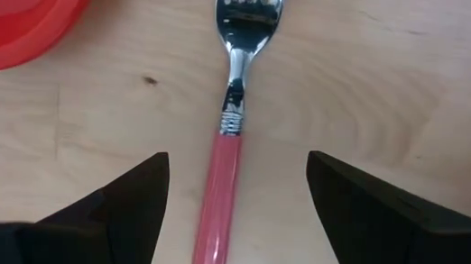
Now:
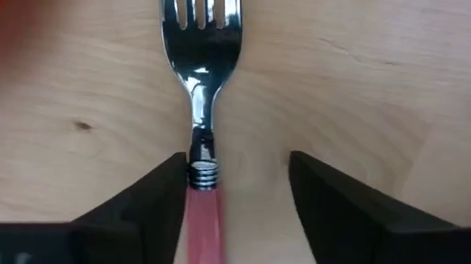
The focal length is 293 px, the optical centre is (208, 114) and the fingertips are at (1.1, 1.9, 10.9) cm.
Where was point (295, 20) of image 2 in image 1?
out of view
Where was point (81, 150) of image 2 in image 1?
[145, 102]
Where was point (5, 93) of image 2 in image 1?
[87, 52]
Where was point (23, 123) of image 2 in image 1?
[100, 78]
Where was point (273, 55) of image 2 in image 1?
[314, 23]
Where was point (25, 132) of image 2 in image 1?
[101, 86]
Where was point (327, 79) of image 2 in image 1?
[360, 45]
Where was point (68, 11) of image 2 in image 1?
out of view
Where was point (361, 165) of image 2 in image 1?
[383, 120]
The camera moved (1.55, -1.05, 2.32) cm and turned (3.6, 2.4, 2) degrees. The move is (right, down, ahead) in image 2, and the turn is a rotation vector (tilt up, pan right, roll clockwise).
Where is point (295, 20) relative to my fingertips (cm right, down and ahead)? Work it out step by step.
In image 1: out of view, so can't triangulate
Depth ≈ 9.6 cm
Right of the camera = (x − centre x) × depth / focal length = (295 − 208) × 9.6 / 293 = 2.9 cm
Down from the camera = (y − centre y) × depth / focal length = (20 − 114) × 9.6 / 293 = -3.1 cm
From the fingertips = (right, down, depth) − fingertips = (2.9, -3.1, 9.6) − (1.1, 1.9, 10.9) = (1.8, -5.0, -1.3) cm
Would closing now pinch that exact spot? no
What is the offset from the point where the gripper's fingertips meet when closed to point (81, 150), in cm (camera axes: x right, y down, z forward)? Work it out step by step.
In image 1: (145, 102)
Lens distortion: small
Without the rotation = (145, 102) rotated by (-3.6, -2.4, -2) degrees = (132, 123)
Parallax in x = 132 − 81 = 51 px
Pixels from centre = 132 − 208 = -76 px
Depth = (focal length × move right − pixels from centre × move ahead) / parallax = (293 × 1.55 − (-76) × 2.32) / 51 = (454.15 − (-176.32)) / 51 = 630.47 / 51 = 12.4 cm
Right of the camera = (x − centre x) × depth / focal length = (81 − 208) × 12.4 / 293 = -5.4 cm
Down from the camera = (y − centre y) × depth / focal length = (150 − 114) × 12.4 / 293 = 1.5 cm
From the fingertips = (right, down, depth) − fingertips = (-5.4, 1.5, 12.4) − (1.1, 1.9, 10.9) = (-6.5, -0.4, 1.5) cm
Would closing now pinch that exact spot? no
